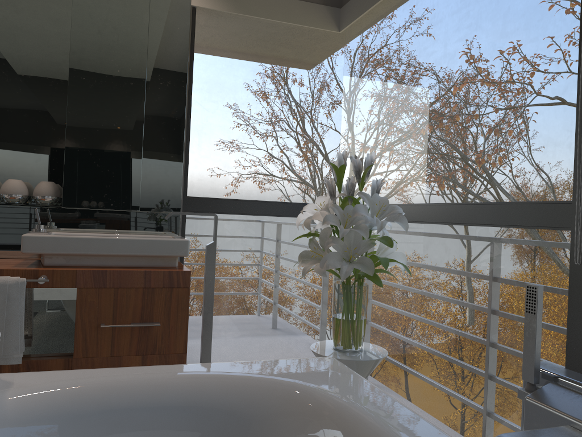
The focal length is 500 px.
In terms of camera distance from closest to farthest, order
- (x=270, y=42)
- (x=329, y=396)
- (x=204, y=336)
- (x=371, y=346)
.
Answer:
(x=329, y=396) → (x=371, y=346) → (x=204, y=336) → (x=270, y=42)

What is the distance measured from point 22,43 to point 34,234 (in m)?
1.21

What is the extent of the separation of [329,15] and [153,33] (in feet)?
3.64

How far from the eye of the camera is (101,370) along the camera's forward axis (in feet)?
4.96

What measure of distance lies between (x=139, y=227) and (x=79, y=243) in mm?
499

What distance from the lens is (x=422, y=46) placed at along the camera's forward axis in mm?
4606

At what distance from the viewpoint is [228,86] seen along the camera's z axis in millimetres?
5636

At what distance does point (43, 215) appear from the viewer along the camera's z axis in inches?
104

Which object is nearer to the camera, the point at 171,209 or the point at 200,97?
the point at 171,209

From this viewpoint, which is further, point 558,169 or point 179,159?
point 558,169

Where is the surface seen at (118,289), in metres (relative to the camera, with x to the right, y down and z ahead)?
(-0.80, 0.35, 2.34)

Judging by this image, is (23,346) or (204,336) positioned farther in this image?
(204,336)

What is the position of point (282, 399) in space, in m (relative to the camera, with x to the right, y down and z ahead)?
(-0.02, 0.53, 1.43)

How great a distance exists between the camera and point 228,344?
782 cm

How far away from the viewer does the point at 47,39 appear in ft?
9.34

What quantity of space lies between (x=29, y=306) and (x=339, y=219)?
4.78 feet

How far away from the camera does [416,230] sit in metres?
4.39

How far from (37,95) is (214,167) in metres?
2.69

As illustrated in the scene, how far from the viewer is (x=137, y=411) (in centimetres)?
139

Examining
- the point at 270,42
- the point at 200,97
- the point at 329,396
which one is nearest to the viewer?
the point at 329,396

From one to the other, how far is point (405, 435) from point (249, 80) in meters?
5.08

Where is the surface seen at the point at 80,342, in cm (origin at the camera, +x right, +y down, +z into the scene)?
(-95, 58, 228)

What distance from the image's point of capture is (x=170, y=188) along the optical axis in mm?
2865
